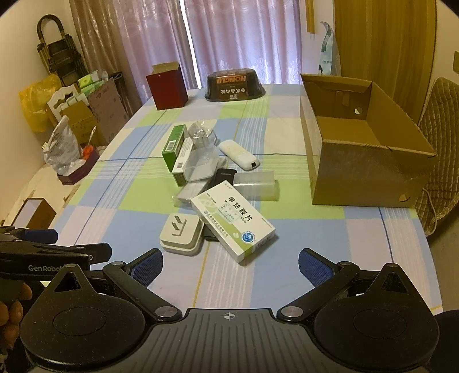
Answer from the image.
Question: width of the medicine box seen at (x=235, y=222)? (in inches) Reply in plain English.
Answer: Width-wise, the medicine box seen at (x=235, y=222) comes in at 2.9 in.

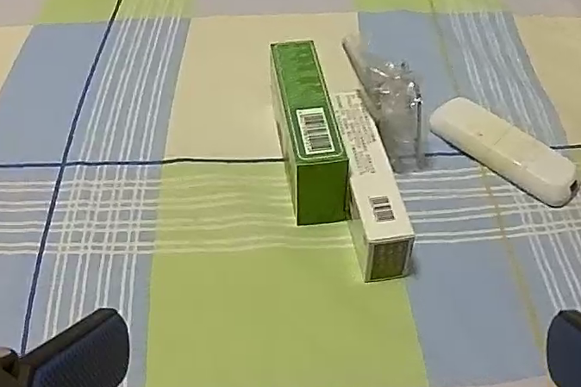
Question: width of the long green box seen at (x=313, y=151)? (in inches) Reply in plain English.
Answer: Width-wise, the long green box seen at (x=313, y=151) comes in at 1.3 in.

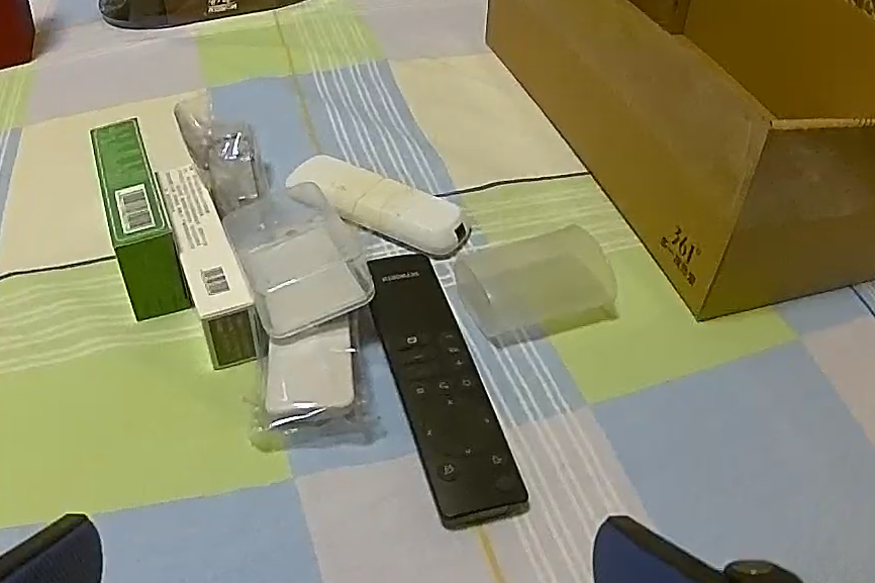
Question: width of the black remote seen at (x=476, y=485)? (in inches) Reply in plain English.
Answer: Width-wise, the black remote seen at (x=476, y=485) comes in at 1.5 in.

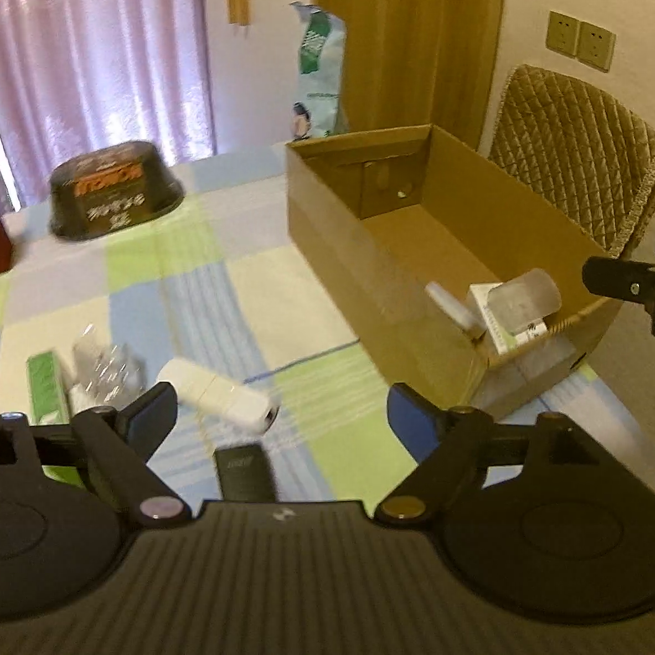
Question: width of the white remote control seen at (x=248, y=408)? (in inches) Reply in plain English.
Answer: Width-wise, the white remote control seen at (x=248, y=408) comes in at 1.4 in.

